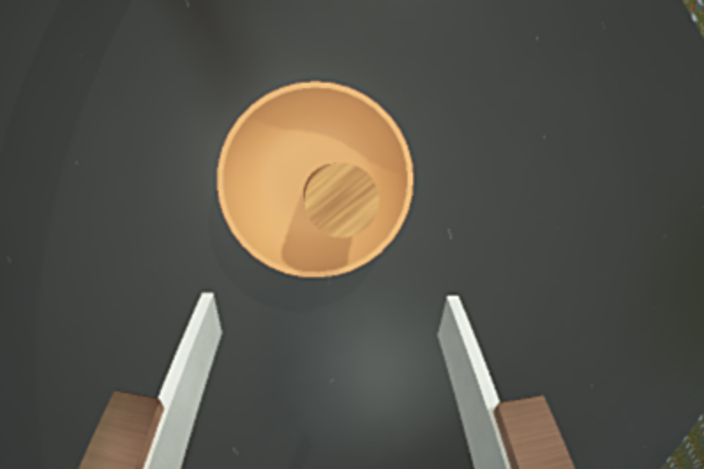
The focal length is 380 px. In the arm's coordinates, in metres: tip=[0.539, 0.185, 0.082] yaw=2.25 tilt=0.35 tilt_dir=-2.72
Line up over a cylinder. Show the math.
Cylinder: at (341, 200)
Where the gripper would land: (316, 257)
Error right in the image ≈ 0.010 m
Error up in the image ≈ 0.035 m
Image right, in the arm's axes = (cos(yaw), sin(yaw)) = (cos(2.25), sin(2.25)) = (-0.628, 0.778)
Image up, in the arm's axes = (-sin(yaw), cos(yaw)) = (-0.778, -0.628)
Move = error right × image right + error up × image up = 0.010 × (-0.628, 0.778) + 0.035 × (-0.778, -0.628) = (-0.034, -0.014) m
New position = tip + move = (0.539, 0.185) + (-0.034, -0.014) = (0.505, 0.171) m
Distance to move = √((-0.034)² + (-0.014)²) = 0.037 m
Lined up before the move (within 0.02 m)? 0.037 ≥ 0.02, so no
